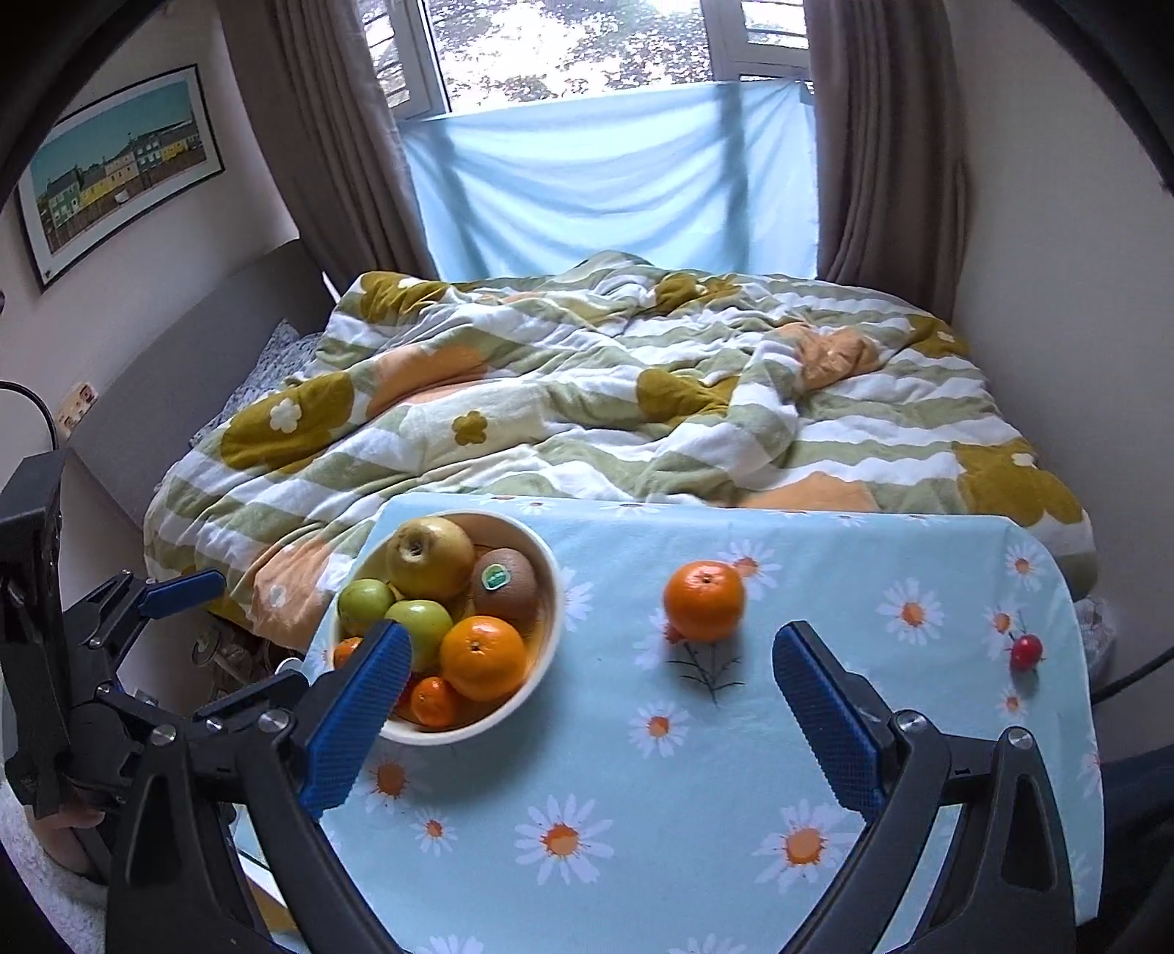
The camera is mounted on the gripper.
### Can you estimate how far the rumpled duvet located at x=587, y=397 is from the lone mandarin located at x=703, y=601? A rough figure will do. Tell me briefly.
548 mm

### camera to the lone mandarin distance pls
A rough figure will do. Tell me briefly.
Depth: 280 mm.

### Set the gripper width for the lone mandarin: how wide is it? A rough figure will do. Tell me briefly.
Approximately 55 mm.

